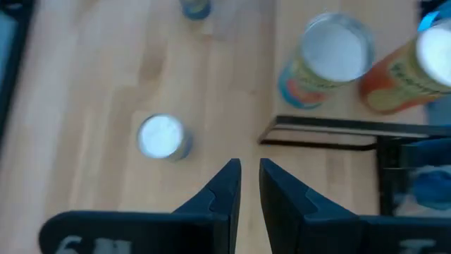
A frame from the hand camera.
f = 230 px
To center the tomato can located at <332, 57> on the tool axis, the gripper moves 8.7 centimeters right and 4.6 centimeters up.
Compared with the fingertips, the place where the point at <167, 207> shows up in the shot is lower.
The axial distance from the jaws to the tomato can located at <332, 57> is 12.3 centimeters.
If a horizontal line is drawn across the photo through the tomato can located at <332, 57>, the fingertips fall below it.
